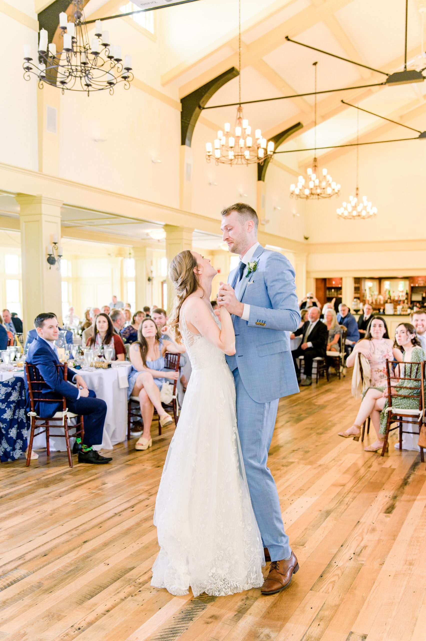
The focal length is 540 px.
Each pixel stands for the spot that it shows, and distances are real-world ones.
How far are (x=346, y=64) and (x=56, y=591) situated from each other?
41.8 ft

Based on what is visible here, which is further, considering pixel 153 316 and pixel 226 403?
pixel 153 316

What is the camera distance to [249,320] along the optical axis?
97.7 inches

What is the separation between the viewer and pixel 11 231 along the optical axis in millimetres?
15039

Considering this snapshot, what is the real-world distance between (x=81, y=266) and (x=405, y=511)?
62.1ft

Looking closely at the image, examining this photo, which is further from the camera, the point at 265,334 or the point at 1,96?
the point at 1,96

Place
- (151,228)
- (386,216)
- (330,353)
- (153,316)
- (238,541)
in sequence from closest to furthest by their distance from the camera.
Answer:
(238,541)
(153,316)
(330,353)
(151,228)
(386,216)

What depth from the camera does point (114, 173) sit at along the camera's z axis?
9.29 metres

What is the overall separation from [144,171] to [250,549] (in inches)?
335

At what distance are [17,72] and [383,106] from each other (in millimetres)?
12226

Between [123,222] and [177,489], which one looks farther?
[123,222]

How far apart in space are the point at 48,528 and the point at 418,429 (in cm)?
368

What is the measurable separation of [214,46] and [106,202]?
3.49 metres

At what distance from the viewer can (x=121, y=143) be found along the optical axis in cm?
935

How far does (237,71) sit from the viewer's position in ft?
34.3

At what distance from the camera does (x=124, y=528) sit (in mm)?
3418

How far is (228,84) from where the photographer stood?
11.4 m

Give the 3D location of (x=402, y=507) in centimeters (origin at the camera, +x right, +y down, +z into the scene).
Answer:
(132, 130, 378)

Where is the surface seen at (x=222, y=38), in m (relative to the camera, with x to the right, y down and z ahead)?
(0.17, -5.03, 9.73)

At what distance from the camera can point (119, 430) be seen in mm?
5531

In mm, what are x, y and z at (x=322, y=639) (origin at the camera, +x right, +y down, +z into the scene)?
(454, 1319, 2252)

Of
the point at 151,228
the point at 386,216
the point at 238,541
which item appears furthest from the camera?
the point at 386,216

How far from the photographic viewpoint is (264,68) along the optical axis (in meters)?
11.4
